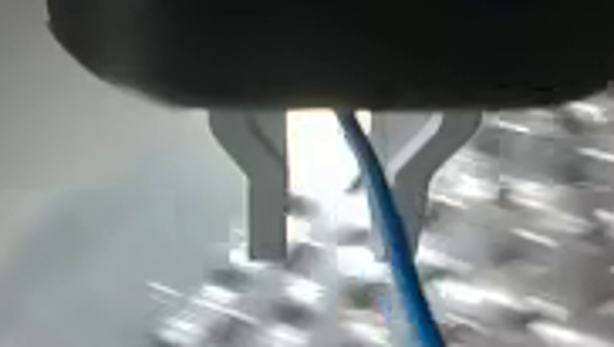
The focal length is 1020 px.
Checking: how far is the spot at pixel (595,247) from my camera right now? ~17.9 centimeters
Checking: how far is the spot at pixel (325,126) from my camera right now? ~22.5 centimeters
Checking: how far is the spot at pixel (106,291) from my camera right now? ~22.2 centimeters
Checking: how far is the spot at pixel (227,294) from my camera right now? ~20.6 centimeters
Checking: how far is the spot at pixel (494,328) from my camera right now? ~17.7 centimeters
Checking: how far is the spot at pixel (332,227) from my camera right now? ~20.6 centimeters
